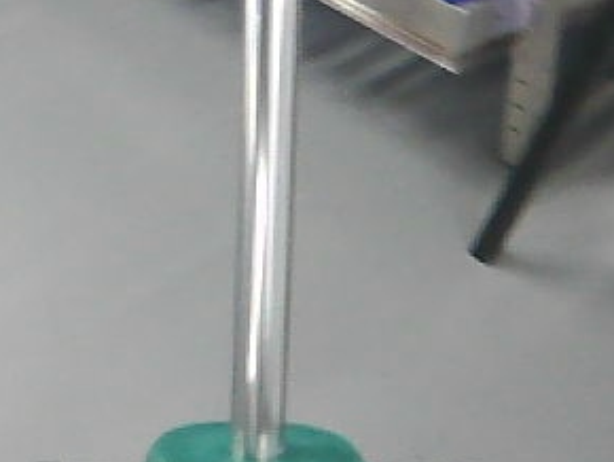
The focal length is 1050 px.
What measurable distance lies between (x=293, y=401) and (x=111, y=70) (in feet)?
3.195

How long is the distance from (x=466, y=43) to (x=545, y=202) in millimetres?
347

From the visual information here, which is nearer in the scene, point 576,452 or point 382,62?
point 576,452

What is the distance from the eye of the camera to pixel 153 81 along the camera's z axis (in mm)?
2171

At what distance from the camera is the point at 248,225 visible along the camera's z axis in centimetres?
10.8

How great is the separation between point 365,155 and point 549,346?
542 mm

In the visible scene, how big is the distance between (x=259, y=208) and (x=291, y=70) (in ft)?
0.048

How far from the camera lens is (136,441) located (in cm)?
147.9

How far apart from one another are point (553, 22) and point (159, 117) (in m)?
0.779

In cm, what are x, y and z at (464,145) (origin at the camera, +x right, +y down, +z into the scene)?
(29.3, -15.9, 198.1)

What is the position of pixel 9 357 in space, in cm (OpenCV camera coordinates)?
(-45.9, 19.5, 160.2)

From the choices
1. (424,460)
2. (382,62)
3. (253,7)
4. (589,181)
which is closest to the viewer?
(253,7)

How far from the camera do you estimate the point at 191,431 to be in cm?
11.5

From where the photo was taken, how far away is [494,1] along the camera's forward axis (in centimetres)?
167.5

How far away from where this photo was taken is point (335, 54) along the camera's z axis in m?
2.224

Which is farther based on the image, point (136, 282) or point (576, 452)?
point (136, 282)

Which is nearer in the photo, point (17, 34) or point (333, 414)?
point (333, 414)

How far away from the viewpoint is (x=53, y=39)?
2301 millimetres

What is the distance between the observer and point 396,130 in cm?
201.9

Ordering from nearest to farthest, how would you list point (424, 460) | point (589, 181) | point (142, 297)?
point (424, 460)
point (142, 297)
point (589, 181)

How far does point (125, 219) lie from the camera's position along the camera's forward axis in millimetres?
1842

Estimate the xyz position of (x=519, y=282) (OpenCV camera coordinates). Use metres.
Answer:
(0.342, 0.084, 1.709)

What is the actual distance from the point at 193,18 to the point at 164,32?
0.084m
